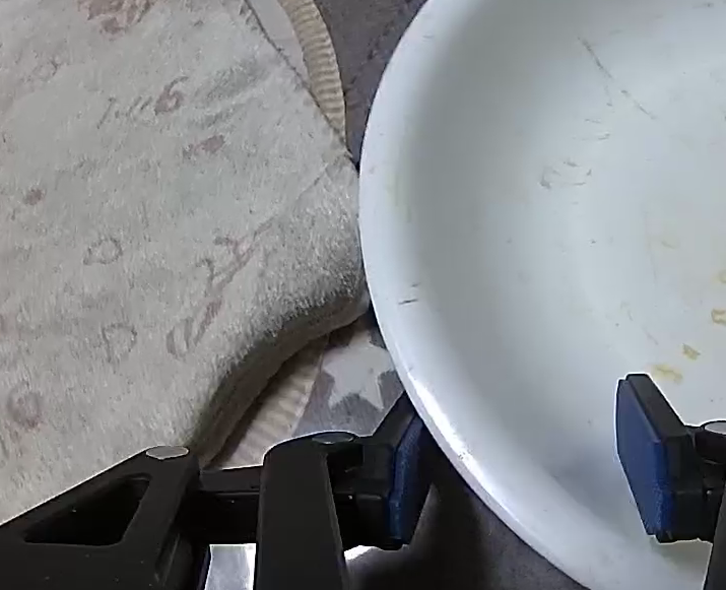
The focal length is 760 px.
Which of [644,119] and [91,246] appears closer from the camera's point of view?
[644,119]

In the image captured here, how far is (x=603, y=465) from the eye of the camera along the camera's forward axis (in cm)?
14.1

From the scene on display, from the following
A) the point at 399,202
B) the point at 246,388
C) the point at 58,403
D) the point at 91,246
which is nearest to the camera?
the point at 399,202

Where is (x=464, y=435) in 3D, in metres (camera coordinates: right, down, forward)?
(0.017, 0.025, 0.133)

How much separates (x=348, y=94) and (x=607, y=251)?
3.84 inches

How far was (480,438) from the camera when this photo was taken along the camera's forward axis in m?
0.132

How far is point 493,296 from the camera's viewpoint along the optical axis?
16.3 cm

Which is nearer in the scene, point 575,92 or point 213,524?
point 213,524

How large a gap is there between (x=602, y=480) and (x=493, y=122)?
0.095 meters

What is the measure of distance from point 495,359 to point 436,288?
0.061 feet

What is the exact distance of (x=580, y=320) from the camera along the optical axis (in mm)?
173

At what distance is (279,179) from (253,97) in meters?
0.035

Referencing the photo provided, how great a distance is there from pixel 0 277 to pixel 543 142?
176mm

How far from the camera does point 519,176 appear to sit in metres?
0.189

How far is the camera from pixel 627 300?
0.179 m

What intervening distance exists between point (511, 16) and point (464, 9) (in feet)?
0.052

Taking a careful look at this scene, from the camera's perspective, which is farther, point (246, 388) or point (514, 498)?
point (246, 388)

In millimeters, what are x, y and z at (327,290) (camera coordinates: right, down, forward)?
(-8, -1, 178)

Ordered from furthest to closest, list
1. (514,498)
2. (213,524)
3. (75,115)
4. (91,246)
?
(75,115)
(91,246)
(514,498)
(213,524)

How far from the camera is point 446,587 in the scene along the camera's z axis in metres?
0.163

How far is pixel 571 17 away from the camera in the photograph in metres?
0.199

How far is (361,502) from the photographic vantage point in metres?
0.106

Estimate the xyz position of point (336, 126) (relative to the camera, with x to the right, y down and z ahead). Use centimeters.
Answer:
(-0.9, -5.1, 22.8)
